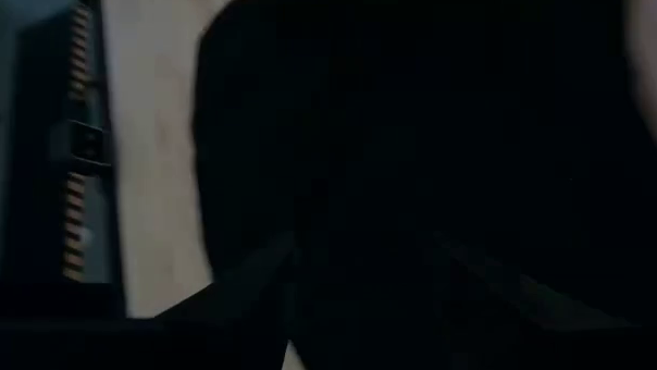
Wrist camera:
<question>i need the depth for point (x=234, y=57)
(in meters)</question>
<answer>0.364 m</answer>
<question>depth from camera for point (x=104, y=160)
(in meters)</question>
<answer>0.369 m</answer>
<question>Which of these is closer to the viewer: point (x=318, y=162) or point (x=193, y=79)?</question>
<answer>point (x=318, y=162)</answer>
